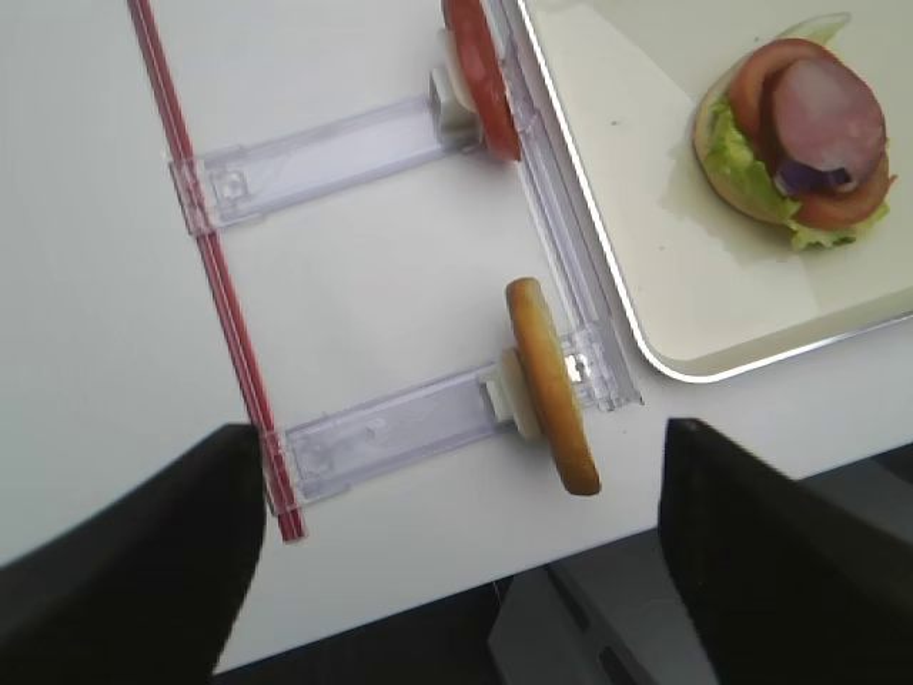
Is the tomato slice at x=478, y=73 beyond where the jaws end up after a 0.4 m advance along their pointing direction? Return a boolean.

false

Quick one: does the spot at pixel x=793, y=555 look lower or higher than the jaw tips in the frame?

lower

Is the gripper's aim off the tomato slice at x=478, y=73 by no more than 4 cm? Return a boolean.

false

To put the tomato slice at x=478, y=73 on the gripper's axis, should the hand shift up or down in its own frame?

up

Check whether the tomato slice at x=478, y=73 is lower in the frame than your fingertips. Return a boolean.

false

